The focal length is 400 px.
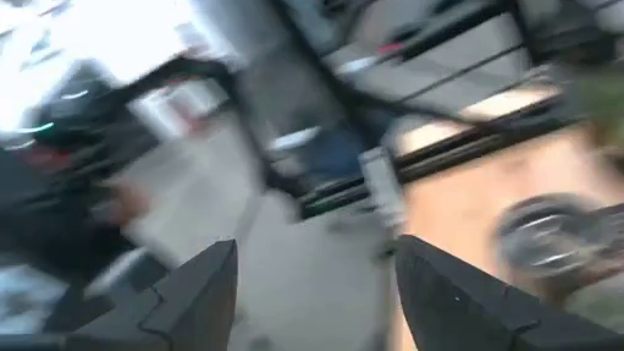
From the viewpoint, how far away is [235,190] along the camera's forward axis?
3.54 m

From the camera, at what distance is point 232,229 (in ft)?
9.89

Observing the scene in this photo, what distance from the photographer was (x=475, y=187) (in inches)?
27.77

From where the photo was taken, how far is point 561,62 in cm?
62.5

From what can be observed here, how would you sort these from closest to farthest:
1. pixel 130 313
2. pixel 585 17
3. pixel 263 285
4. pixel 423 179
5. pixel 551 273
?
pixel 130 313, pixel 551 273, pixel 585 17, pixel 423 179, pixel 263 285

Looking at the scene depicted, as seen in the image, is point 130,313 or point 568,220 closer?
point 130,313

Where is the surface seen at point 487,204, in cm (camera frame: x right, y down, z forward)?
(28.4, 4.8, 66.2)

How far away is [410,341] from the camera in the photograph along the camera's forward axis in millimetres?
557

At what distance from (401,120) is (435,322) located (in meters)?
0.69

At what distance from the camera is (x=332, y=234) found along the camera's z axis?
2.29 metres

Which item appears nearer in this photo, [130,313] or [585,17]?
[130,313]

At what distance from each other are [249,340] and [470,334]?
2150 mm

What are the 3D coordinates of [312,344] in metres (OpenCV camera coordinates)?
(-0.003, 0.768, 1.786)

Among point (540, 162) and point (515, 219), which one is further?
point (540, 162)

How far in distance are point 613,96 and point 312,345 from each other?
5.117ft

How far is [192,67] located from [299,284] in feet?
5.28

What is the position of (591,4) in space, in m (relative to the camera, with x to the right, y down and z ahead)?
(0.392, -0.240, 0.589)

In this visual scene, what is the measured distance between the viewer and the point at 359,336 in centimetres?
167.2

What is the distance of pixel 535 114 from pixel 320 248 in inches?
65.27

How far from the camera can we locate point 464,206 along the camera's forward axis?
68.9 cm

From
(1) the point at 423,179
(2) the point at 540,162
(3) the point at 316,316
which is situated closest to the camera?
(2) the point at 540,162

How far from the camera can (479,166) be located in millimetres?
738

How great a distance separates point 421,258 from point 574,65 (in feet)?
2.18
